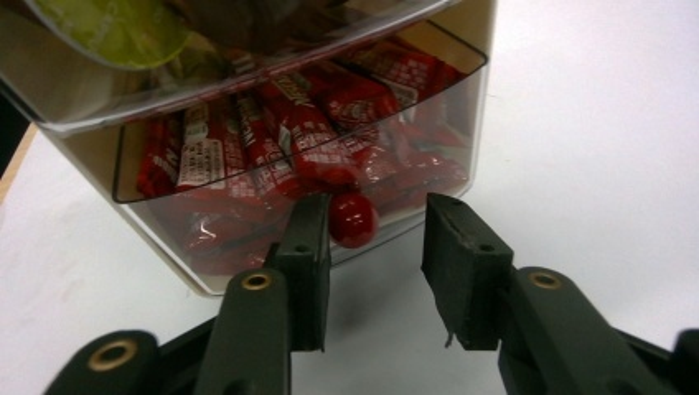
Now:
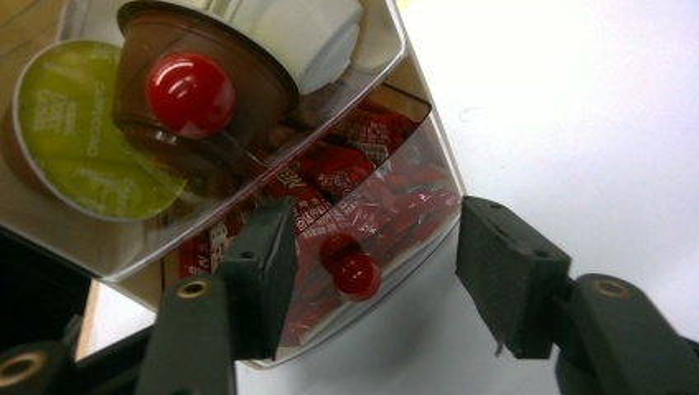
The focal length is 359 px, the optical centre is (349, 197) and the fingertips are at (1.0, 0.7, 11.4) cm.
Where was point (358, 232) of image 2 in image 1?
[361, 175]
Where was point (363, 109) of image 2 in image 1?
[398, 45]
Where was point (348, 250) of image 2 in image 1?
[347, 189]
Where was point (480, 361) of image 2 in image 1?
[430, 346]
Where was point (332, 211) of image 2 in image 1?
[338, 142]
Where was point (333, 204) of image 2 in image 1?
[341, 136]
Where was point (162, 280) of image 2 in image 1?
[117, 156]
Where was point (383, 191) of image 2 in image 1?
[400, 138]
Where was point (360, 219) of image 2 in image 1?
[364, 162]
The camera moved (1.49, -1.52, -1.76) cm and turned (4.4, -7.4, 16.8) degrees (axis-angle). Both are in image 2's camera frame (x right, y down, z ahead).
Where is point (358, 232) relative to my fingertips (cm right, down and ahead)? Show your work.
Same point in image 1: (361, 175)
Lens distortion: small
Corrected for the turn = (361, 175) rotated by (-4.4, 7.4, -16.8) degrees = (404, 193)
Shift in x = 404 - 358 = 46 px
Pixels from centre = 404 - 349 = 55 px
Depth = (focal length * move right - pixels from centre * move ahead) / shift = (359 * 1.49 - 55 * (-1.76)) / 46 = (534.91 - (-96.8)) / 46 = 631.71 / 46 = 13.7 cm
Right of the camera = (x - centre x) * depth / focal length = (358 - 349) * 13.7 / 359 = 0.3 cm
Down from the camera = (y - centre y) * depth / focal length = (232 - 197) * 13.7 / 359 = 1.3 cm
Offset = (right, down, depth) - fingertips = (0.3, 1.3, 13.7) - (1.0, 0.7, 11.4) = (-0.7, 0.6, 2.3) cm
Between the fingers? no
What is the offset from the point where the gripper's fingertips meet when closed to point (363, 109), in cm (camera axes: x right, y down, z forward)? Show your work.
Same point in image 1: (398, 45)
Lens distortion: small
Corrected for the turn = (398, 45) rotated by (-4.4, 7.4, -16.8) degrees = (401, 60)
Shift in y = 60 - 109 = -49 px
Pixels from centre = 60 - 197 = -137 px
Depth = (focal length * move down - pixels from centre * move ahead) / shift = (359 * (-1.52) - (-137) * (-1.76)) / (-49) = (-545.68 - 241.12) / (-49) = -786.8 / (-49) = 16.1 cm
Right of the camera = (x - centre x) * depth / focal length = (363 - 349) * 16.1 / 359 = 0.6 cm
Down from the camera = (y - centre y) * depth / focal length = (109 - 197) * 16.1 / 359 = -3.9 cm
Offset = (right, down, depth) - fingertips = (0.6, -3.9, 16.1) - (1.0, 0.7, 11.4) = (-0.4, -4.6, 4.7) cm
Between the fingers? no
